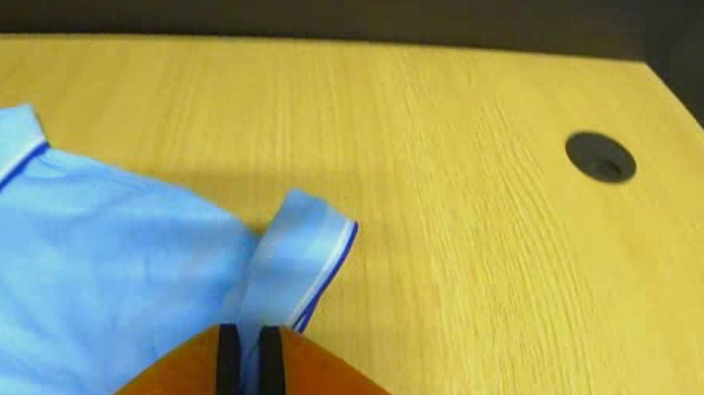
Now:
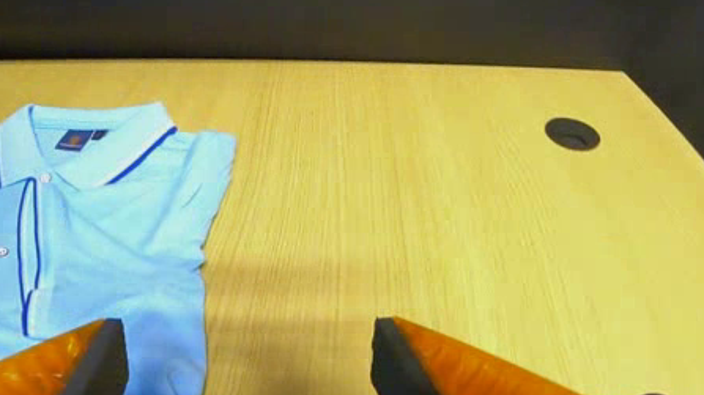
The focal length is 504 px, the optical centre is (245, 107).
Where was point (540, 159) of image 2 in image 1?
[566, 205]
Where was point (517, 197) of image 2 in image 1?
[537, 272]
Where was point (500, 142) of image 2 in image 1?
[505, 162]
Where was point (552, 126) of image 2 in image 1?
[574, 144]
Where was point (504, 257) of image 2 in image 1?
[517, 378]
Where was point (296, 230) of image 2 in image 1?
hidden
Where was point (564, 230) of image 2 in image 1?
[599, 325]
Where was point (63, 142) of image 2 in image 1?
out of view
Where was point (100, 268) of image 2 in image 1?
out of view
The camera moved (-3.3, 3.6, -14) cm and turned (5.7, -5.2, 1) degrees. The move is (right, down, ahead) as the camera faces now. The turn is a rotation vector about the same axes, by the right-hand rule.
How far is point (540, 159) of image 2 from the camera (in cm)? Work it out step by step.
Same point in image 1: (566, 205)
Lens distortion: too large to triangulate
Depth by eye ≈ 36.0 cm
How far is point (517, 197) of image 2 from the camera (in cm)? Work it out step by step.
Same point in image 1: (537, 272)
Lens distortion: too large to triangulate
Depth by eye ≈ 32.5 cm
